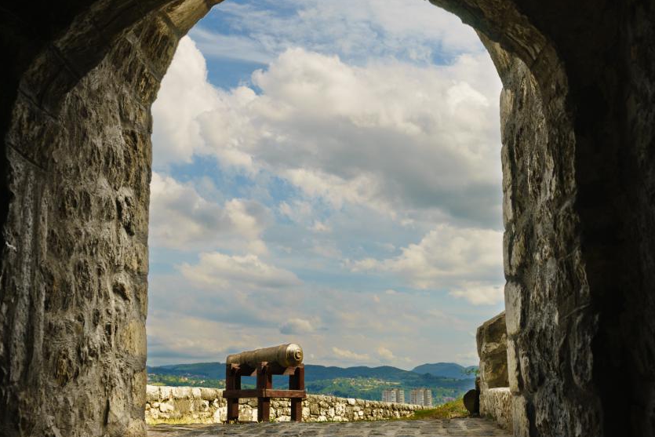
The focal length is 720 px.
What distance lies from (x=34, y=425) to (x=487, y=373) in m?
4.08

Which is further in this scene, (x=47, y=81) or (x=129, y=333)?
(x=129, y=333)

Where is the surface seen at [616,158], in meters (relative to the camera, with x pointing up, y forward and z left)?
(0.18, 2.27, -0.89)

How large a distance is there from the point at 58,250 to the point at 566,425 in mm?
2243

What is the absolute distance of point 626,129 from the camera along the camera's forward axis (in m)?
2.24

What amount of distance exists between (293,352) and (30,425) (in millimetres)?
5846

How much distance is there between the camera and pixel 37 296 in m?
2.65

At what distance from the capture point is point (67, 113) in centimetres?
325

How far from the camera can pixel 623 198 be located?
2238 millimetres

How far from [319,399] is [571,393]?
9.96 meters

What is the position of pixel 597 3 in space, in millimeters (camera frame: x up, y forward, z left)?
(675, 2322, -846)

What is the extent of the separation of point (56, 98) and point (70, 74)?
0.35 ft

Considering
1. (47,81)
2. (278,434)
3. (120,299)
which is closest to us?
(47,81)

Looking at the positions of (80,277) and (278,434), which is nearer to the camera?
(80,277)

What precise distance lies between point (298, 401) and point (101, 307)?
557 cm

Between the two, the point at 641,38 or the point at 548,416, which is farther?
the point at 548,416

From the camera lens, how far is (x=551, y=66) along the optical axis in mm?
2417

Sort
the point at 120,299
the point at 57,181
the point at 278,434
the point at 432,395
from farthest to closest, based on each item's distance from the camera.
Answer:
the point at 432,395 → the point at 278,434 → the point at 120,299 → the point at 57,181

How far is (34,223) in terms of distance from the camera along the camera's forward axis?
264 cm

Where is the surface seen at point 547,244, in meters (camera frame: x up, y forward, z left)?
(-0.12, 3.37, -1.01)

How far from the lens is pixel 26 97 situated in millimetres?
2469

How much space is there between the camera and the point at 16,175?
2.44m

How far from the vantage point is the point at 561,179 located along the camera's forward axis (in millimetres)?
2442
